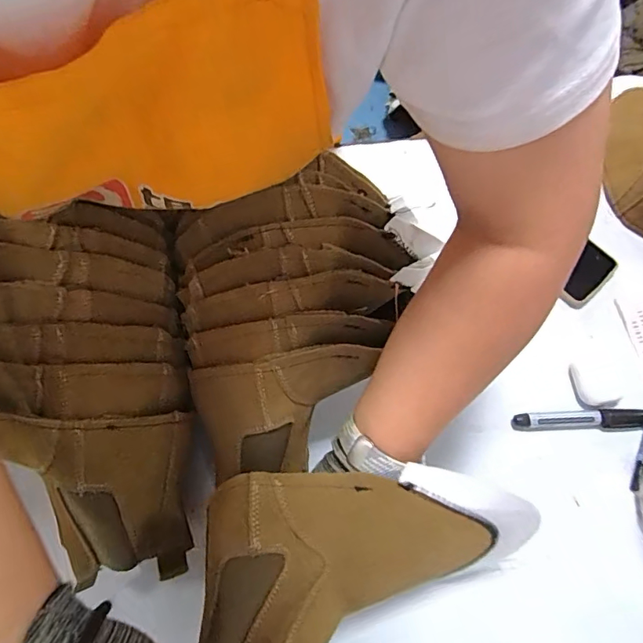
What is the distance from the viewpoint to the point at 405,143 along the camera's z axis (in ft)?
2.019

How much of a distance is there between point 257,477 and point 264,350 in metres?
0.093

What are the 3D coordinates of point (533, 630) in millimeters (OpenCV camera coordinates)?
(193, 281, 422)

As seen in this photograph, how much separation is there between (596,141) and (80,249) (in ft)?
1.144

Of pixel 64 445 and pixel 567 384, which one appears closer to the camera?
pixel 64 445

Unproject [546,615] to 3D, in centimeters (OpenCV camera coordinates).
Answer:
(20.5, 27.0, 42.6)

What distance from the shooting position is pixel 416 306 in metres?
0.328

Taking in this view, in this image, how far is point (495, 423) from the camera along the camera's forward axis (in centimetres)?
48.9

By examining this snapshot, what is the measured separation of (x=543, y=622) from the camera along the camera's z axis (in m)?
0.424

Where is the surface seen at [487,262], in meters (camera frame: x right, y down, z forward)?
(0.096, -0.034, 0.282)

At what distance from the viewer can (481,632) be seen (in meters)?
0.428

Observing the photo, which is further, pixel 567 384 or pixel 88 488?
pixel 567 384

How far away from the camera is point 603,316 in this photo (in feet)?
1.806

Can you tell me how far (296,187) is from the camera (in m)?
0.397

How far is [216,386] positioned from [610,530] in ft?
1.329

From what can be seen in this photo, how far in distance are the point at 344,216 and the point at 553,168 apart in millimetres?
184

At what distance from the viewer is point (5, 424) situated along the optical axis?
13.04 inches

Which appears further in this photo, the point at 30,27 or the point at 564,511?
the point at 564,511

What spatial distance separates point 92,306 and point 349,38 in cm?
25.3

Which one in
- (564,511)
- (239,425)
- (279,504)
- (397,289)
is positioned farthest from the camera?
(564,511)

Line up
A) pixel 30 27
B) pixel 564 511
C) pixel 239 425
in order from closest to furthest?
pixel 30 27 → pixel 239 425 → pixel 564 511

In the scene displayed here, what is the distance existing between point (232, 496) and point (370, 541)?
0.344 ft

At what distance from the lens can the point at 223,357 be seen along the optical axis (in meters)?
0.365
